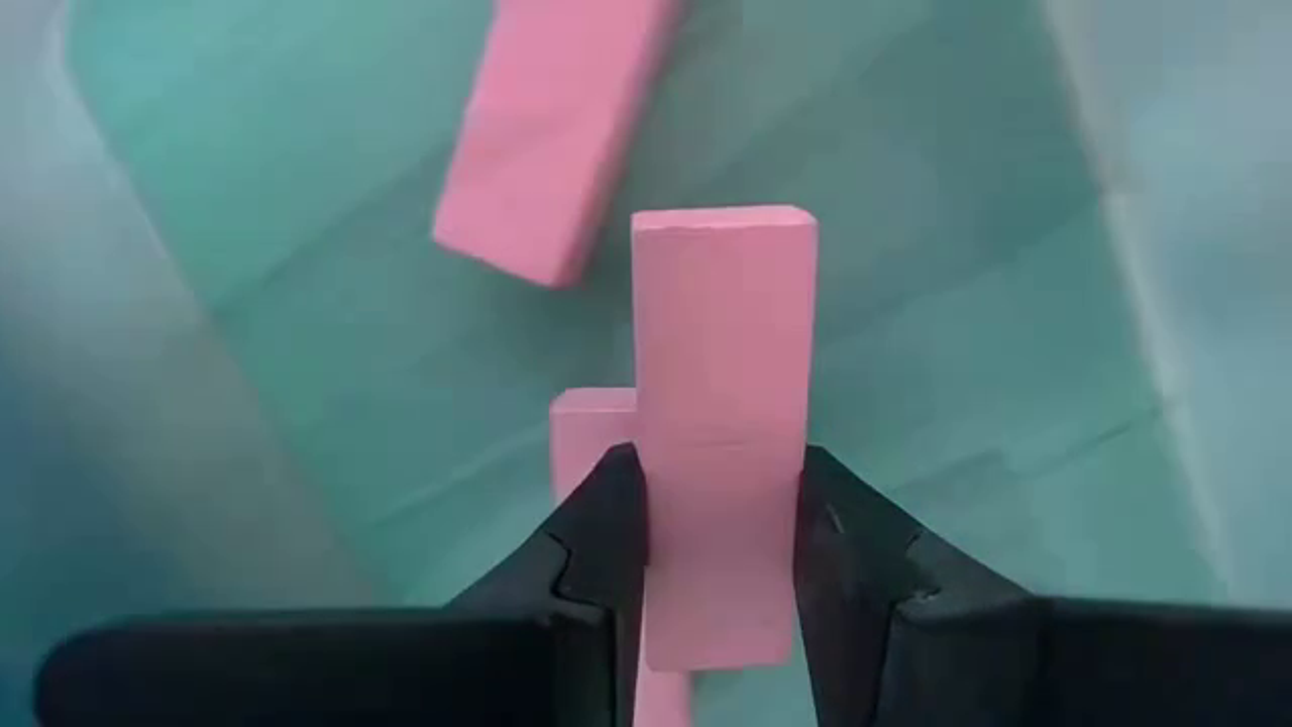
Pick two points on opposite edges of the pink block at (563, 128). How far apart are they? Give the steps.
Actual span ~ 2.5 cm
Edges: (471, 99), (625, 148)
Span in the image = sqrt((625 - 471)**2 + (148 - 99)**2) = 162 px
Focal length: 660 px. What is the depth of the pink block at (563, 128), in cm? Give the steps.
Distance = focal length * actual span / span in the image = 660 * 2.5 / 162 = 10.2 cm
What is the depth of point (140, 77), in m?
0.130
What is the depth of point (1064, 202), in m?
0.115
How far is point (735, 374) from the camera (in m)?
0.090
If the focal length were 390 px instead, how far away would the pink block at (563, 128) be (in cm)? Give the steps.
Distance = focal length * actual span / span in the image = 390 * 2.5 / 162 = 6.0 cm
